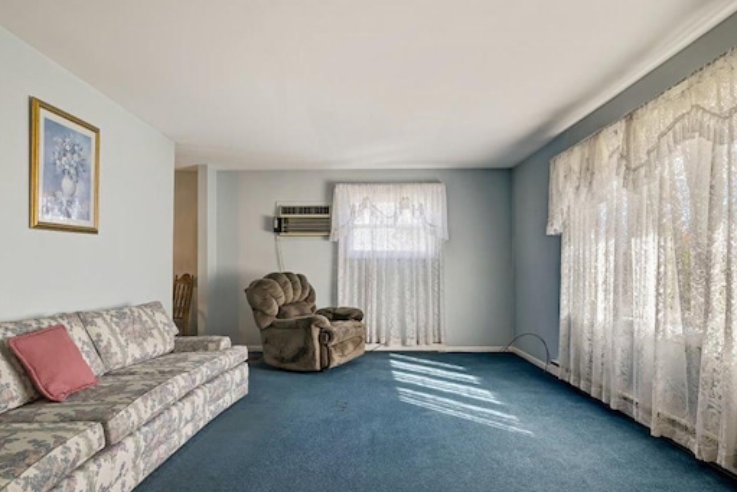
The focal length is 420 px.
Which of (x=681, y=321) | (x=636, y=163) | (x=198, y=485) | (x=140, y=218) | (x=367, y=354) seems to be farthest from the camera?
(x=367, y=354)

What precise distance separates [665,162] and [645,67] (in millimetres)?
680

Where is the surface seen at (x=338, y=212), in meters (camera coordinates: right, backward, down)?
(-0.40, -5.51, -0.42)

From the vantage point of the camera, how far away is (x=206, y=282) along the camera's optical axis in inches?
208

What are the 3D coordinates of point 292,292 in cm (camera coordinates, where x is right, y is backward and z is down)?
(-90, -487, 55)

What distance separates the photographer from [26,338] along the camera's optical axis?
208 cm

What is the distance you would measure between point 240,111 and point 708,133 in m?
3.21

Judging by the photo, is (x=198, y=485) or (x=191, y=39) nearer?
(x=198, y=485)

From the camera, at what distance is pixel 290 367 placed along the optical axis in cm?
437

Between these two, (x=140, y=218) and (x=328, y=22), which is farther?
(x=140, y=218)

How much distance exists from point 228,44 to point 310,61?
1.65 feet

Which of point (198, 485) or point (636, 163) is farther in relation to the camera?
point (636, 163)

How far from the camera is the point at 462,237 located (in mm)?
5589

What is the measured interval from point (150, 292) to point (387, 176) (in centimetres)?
321

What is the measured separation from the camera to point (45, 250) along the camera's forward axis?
2.62m

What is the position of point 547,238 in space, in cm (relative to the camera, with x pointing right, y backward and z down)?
(192, -452, -7)

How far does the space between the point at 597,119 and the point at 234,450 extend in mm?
3694

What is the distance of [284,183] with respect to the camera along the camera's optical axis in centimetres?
566

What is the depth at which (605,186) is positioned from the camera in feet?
10.9

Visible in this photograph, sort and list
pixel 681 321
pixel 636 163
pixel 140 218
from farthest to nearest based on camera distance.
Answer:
pixel 140 218 → pixel 636 163 → pixel 681 321

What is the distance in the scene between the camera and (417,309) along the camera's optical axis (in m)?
5.47

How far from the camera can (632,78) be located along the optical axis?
2980mm

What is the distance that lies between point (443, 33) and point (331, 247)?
11.6 ft
